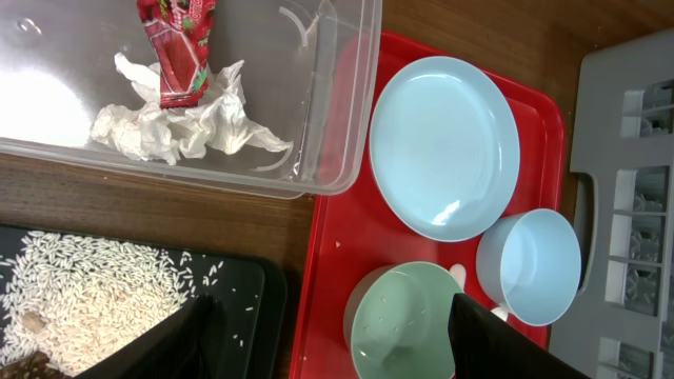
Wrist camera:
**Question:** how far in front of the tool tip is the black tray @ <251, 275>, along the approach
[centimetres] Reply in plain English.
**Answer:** Looks like 15.3 cm.

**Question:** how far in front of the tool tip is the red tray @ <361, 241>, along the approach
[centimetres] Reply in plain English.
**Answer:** Looks like 19.8 cm.

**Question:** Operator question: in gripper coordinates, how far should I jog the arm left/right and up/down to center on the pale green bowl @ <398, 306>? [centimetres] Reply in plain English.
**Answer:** To line the gripper up with the pale green bowl @ <398, 306> in its own frame, it should move 5.9 cm right and 17.5 cm down.

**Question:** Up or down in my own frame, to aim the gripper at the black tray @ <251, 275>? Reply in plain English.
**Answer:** In the end effector's frame, pointing straight at the black tray @ <251, 275> requires the gripper to move down.

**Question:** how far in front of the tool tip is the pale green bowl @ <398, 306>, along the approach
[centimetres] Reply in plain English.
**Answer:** Looks like 17.8 cm.

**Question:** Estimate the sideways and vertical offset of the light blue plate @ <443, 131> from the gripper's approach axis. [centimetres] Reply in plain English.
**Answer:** The gripper should go 11.1 cm right and 2.9 cm down.

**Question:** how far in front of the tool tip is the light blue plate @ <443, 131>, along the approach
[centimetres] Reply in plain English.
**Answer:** Looks like 28.0 cm.

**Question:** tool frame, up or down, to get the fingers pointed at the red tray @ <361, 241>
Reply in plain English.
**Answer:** In the tool frame, pointing straight at the red tray @ <361, 241> requires the gripper to move down.

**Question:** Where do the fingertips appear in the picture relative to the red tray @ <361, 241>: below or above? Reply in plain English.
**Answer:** In the picture, the fingertips are below the red tray @ <361, 241>.

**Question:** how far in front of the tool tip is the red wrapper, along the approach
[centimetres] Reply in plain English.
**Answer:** Looks like 19.7 cm.

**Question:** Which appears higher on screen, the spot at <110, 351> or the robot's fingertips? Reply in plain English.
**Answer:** The robot's fingertips are higher in the photo.

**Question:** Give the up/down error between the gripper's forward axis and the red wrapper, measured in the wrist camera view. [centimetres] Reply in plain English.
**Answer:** 7.5 cm up in the tool frame.

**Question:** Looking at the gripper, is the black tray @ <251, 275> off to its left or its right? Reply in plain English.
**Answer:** left

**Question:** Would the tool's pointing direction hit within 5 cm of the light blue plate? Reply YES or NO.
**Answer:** NO

